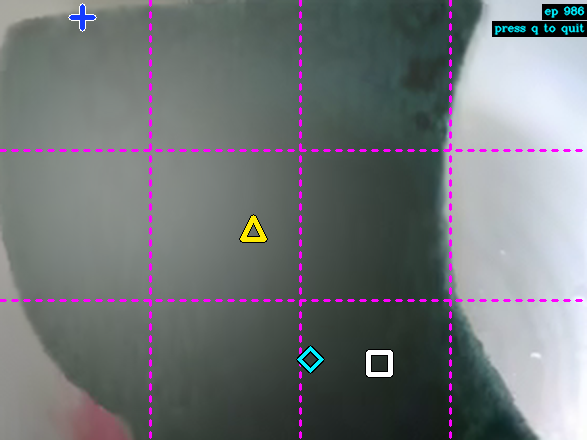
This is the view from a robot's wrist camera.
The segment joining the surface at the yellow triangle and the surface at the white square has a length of 25 millimetres.
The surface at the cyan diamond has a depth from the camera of 90 millimetres.
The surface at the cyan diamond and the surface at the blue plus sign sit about 57 millimetres from each other.
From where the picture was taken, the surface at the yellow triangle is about 91 millimetres away.
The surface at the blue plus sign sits 96 millimetres from the camera.
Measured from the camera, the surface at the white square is 91 millimetres away.
